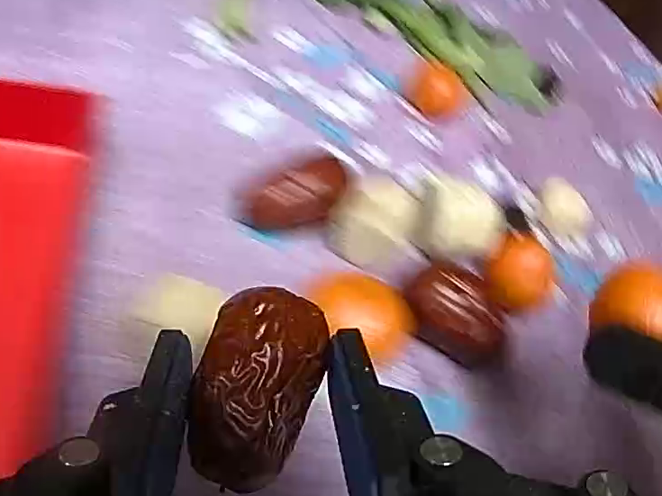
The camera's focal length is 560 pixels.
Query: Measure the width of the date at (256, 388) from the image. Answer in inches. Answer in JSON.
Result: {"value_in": 1.0}
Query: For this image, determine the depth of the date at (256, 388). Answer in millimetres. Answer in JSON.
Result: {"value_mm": 108}
